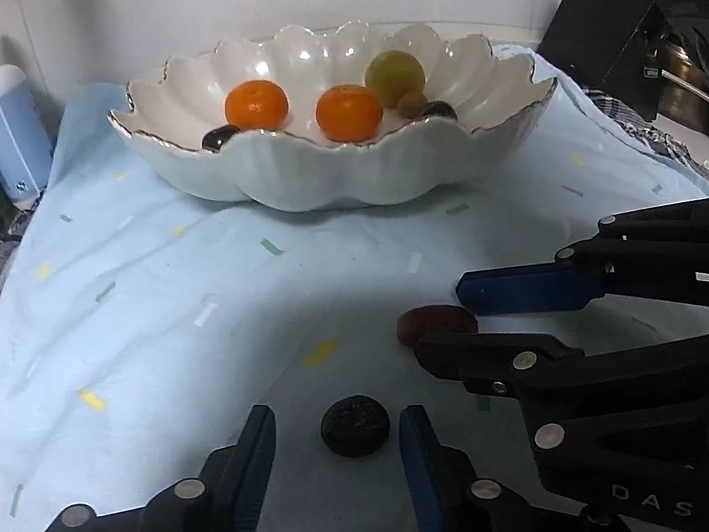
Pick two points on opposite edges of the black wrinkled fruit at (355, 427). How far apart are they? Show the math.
Actual size ≈ 2.1 cm
Edges: (355, 395), (355, 458)
Size in pixels = 458 - 395 = 63 px
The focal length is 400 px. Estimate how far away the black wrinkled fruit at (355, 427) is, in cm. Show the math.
Distance = focal length · actual size / size in pixels = 400 · 2.1 / 63 = 13.3 cm
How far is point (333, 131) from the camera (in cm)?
23.9
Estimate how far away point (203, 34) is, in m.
0.286
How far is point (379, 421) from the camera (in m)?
0.125
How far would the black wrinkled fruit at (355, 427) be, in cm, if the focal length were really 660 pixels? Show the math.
Distance = focal length · actual size / size in pixels = 660 · 2.1 / 63 = 22.0 cm
